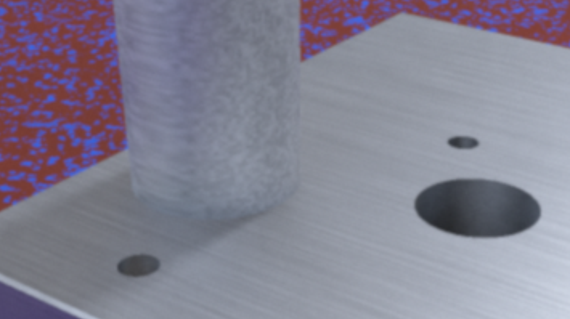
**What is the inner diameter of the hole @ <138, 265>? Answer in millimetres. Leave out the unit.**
5

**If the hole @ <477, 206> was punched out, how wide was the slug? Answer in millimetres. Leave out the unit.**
16

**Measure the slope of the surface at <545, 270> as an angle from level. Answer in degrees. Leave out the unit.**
0

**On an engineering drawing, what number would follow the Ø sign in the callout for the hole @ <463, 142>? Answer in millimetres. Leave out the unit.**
5

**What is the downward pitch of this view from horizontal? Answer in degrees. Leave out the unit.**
26

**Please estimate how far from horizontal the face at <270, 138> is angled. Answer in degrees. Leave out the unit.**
90

